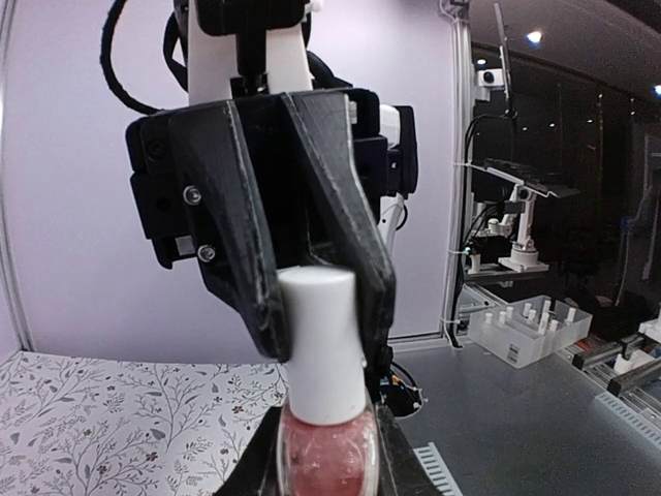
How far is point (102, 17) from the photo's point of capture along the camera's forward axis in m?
0.522

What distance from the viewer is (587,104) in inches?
107.79

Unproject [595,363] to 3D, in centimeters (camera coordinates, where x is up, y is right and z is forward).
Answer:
(-24.9, 55.9, 55.8)

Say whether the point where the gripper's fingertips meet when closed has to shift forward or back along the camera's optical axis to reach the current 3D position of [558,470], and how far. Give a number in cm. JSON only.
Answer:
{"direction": "forward", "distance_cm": 23.9}

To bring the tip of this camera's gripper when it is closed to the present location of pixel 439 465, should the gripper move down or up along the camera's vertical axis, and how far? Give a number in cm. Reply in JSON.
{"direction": "down", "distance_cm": 23.9}

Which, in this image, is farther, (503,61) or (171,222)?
(503,61)

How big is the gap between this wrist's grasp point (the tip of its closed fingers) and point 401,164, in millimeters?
408

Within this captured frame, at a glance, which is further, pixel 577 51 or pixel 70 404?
pixel 577 51

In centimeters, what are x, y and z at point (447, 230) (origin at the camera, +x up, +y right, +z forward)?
(2.6, 25.3, 71.1)

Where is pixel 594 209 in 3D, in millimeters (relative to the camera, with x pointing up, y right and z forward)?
(349, 2728, 2877)

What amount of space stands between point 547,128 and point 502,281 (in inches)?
101.25

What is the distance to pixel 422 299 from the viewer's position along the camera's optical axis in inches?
28.97

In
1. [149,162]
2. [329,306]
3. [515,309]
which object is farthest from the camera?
[515,309]

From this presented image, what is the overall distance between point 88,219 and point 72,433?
0.414 metres

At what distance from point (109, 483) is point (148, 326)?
15.05 inches

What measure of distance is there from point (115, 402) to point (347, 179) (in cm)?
61.3

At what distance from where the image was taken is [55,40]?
51.3 cm

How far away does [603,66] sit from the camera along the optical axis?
2.498m

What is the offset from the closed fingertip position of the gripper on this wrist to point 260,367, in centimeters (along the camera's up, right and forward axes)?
(-18.5, -12.8, 54.5)

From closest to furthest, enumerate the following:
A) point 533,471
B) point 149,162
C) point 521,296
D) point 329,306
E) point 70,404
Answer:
point 329,306, point 149,162, point 533,471, point 70,404, point 521,296

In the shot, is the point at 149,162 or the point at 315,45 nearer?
the point at 149,162

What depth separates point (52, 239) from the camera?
0.599 meters

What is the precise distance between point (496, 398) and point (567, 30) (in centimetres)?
359.9

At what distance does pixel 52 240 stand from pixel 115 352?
0.285 meters

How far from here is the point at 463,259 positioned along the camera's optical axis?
712 millimetres

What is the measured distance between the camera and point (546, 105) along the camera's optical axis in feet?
9.113

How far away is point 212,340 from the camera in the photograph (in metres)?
0.687
